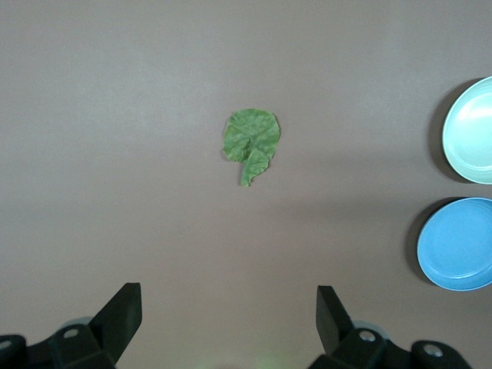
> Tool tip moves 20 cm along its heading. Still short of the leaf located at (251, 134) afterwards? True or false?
True
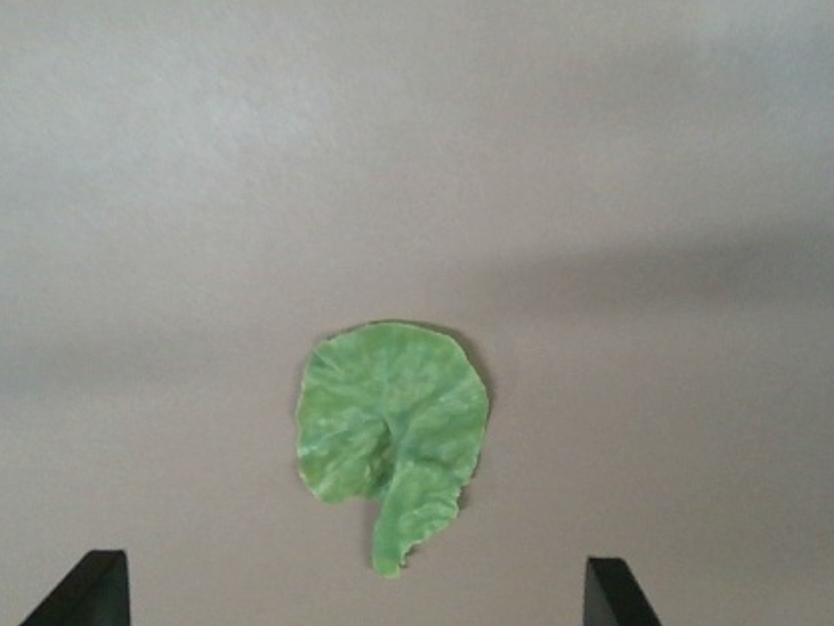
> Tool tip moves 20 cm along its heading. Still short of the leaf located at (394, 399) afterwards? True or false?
True
